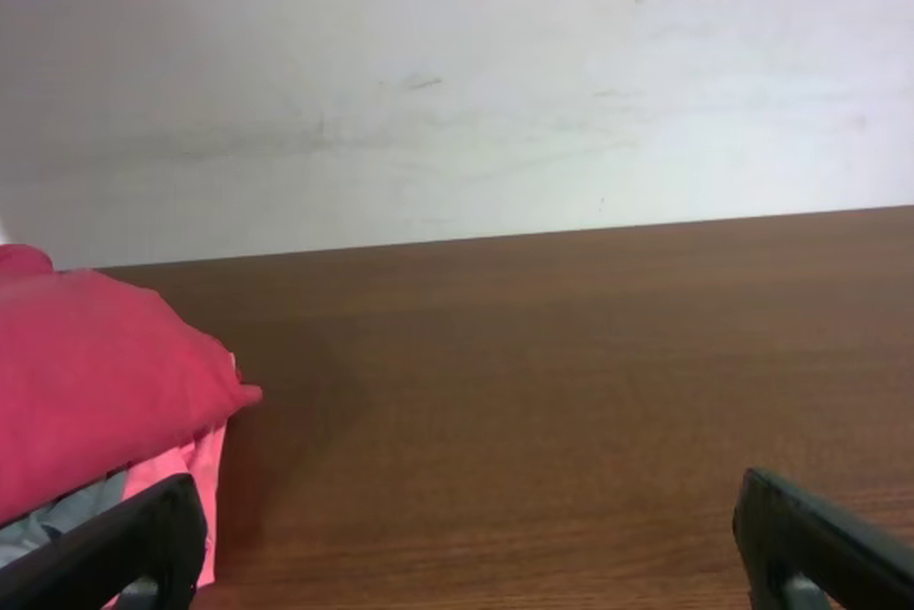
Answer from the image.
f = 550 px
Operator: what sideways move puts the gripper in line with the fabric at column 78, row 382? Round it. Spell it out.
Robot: seventeen centimetres left
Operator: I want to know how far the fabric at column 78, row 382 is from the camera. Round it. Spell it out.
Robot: twenty-four centimetres
